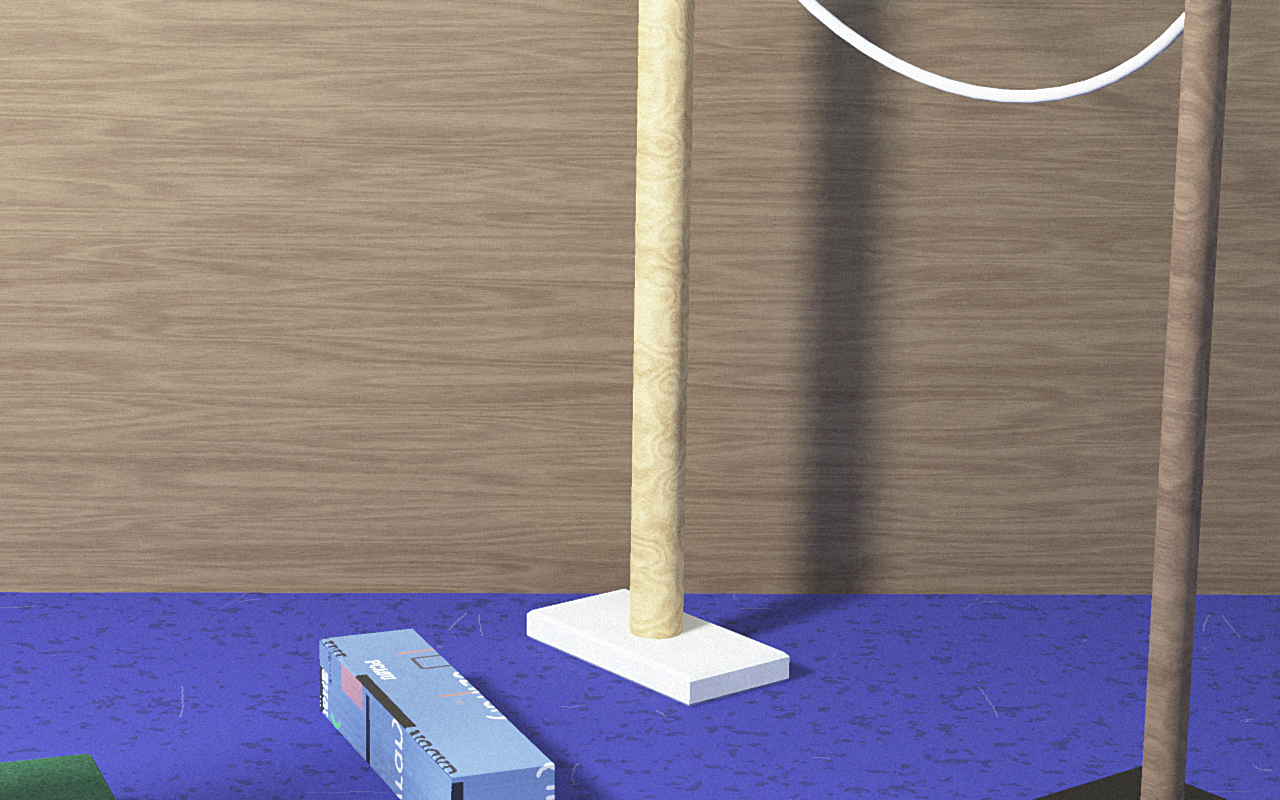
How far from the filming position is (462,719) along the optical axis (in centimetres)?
147.0

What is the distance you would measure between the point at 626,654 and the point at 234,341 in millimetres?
266

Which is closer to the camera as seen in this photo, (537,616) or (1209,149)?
(1209,149)

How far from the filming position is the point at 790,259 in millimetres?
1719

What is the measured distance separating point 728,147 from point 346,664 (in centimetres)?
34.5

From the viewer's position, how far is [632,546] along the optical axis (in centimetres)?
164.0

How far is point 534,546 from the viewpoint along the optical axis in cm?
175.2

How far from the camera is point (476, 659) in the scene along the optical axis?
5.434ft

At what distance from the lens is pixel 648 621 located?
1642 mm

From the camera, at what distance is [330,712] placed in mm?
1565

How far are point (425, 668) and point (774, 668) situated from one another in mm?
184

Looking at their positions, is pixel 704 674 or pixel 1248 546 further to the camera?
pixel 1248 546

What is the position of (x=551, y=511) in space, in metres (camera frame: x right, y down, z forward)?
(-0.045, 0.057, 1.748)

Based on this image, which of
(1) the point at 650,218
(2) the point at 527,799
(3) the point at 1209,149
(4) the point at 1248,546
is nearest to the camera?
(3) the point at 1209,149

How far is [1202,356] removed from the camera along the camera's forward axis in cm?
134.8

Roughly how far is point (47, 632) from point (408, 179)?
0.943 ft

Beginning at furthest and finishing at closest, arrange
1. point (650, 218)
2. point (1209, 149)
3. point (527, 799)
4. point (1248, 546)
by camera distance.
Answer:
point (1248, 546)
point (650, 218)
point (527, 799)
point (1209, 149)

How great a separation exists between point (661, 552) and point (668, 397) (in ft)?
0.252

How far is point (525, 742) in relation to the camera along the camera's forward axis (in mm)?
1444

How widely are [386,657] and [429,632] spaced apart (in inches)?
5.82

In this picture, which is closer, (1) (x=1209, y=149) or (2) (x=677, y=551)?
(1) (x=1209, y=149)

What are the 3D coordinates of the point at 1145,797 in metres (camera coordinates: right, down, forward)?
(0.208, 0.163, 1.399)

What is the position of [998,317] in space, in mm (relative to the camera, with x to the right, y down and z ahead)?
(182, -42, 1731)
